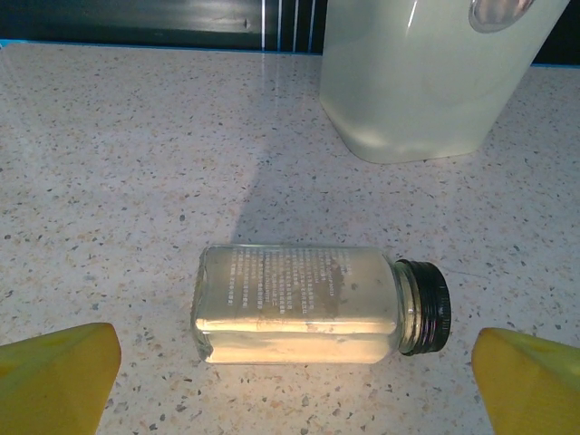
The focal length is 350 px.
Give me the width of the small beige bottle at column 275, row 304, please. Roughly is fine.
About 5 cm.
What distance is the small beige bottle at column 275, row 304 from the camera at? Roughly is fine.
About 14 cm.
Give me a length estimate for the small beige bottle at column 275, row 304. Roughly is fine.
About 11 cm.
